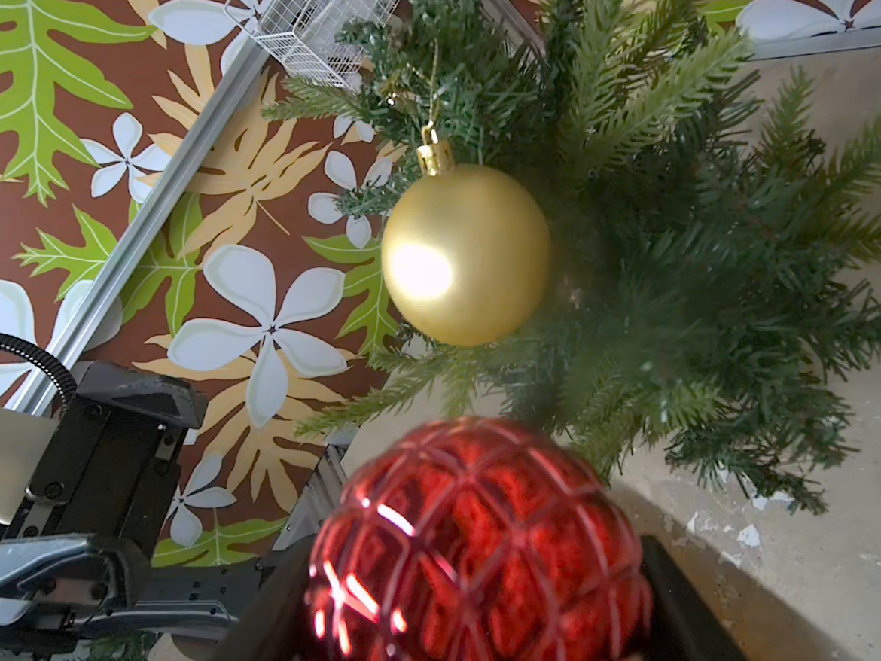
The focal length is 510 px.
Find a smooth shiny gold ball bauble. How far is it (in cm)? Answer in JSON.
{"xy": [464, 239], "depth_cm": 15.4}
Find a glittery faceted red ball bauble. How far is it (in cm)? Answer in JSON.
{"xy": [480, 597], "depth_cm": 6.3}
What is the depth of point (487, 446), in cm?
7.4
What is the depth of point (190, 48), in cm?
64.8
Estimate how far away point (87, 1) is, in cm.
58.7
